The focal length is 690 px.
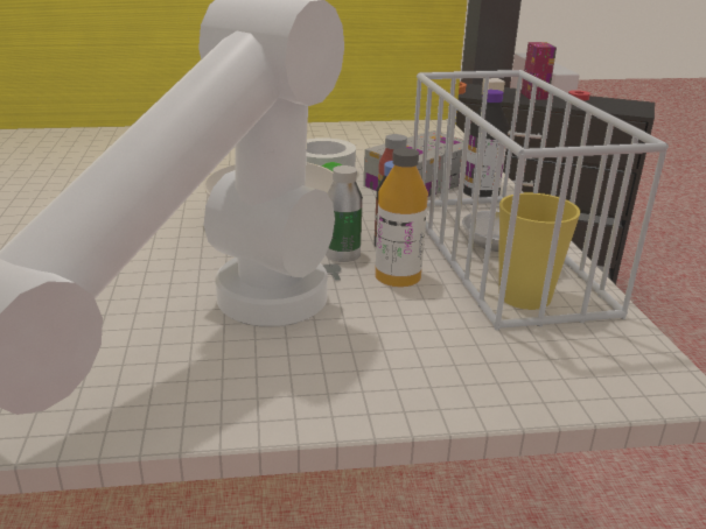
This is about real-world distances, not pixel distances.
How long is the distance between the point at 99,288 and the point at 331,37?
333 millimetres

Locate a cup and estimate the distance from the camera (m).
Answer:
(533, 246), 0.757 m

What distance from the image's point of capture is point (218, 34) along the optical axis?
65.8 cm

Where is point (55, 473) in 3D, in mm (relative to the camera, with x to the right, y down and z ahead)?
(-246, 173, 562)

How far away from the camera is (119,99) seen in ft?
4.56

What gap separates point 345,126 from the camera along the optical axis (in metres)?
1.45

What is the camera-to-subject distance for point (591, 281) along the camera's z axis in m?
0.76

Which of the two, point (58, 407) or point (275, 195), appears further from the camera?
point (275, 195)

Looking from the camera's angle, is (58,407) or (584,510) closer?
(58,407)

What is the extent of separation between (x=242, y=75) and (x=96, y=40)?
0.87 m

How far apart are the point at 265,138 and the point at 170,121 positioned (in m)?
0.13

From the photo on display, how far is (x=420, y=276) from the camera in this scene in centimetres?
85.8

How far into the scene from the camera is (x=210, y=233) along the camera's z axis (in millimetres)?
751

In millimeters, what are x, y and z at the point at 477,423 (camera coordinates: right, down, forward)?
(111, 142, 623)

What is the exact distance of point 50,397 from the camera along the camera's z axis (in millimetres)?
491

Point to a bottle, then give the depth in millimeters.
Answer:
[345,214], 866 millimeters

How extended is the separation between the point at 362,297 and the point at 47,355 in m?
0.41

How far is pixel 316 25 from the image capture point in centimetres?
65.0
